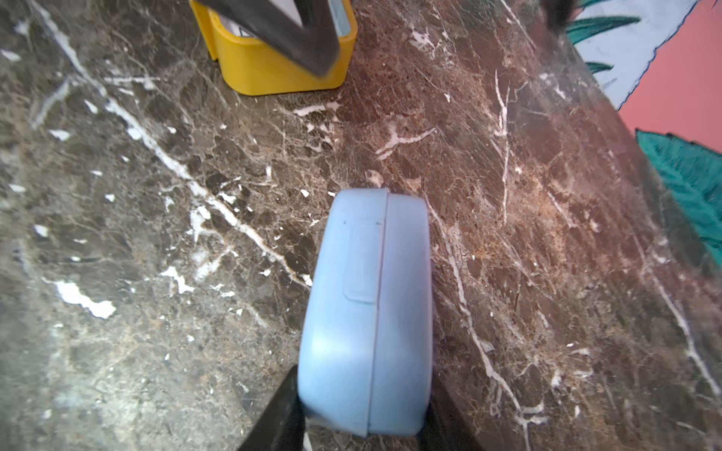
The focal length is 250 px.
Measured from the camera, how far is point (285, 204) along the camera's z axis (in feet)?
0.596

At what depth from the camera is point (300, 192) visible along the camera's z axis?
187 millimetres

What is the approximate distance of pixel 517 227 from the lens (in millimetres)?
244

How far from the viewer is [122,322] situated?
14.0 centimetres

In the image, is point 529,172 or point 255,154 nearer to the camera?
point 255,154

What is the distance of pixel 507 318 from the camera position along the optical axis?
217 mm

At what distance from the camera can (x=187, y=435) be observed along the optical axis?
13.8cm

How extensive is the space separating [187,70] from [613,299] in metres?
0.434

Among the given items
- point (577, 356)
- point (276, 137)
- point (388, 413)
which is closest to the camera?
point (388, 413)

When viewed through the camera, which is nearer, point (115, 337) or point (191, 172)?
point (115, 337)

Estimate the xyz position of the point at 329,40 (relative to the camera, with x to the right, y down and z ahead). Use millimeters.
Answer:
(-11, -69, 97)

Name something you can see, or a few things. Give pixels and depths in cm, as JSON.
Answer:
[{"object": "yellow plastic box", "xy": [282, 73], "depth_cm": 18.1}, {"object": "brown marble table", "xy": [156, 196], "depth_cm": 15.8}, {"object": "light blue round plastic alarm", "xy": [368, 313], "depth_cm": 7.5}]

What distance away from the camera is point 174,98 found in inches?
6.88

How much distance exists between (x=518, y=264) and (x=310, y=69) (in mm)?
234

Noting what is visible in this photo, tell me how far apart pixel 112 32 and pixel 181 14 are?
0.046m

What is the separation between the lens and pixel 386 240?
88mm

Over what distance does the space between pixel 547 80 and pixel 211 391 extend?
444 millimetres

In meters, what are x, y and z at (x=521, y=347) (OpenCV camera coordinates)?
(0.140, 0.092, 0.216)
